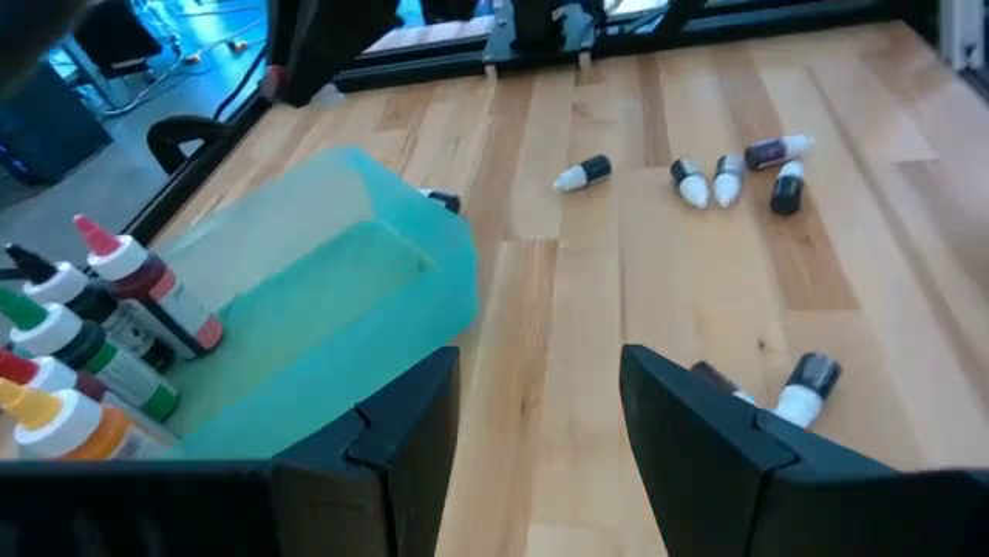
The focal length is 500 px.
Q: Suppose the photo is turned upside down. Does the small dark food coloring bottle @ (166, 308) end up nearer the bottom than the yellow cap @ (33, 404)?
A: Yes
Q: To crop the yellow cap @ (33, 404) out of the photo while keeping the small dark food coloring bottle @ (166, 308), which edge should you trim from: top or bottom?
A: Bottom
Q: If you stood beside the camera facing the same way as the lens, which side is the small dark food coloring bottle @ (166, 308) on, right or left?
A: Left
